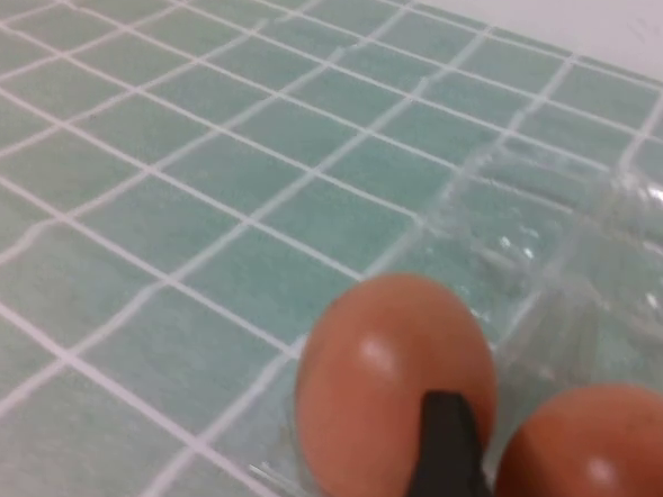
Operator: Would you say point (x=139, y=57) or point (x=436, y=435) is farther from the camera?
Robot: point (x=139, y=57)
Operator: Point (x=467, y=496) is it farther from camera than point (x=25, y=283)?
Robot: No
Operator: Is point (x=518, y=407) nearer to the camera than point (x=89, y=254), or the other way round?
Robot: point (x=518, y=407)
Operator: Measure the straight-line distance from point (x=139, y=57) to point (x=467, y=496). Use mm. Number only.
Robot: 300
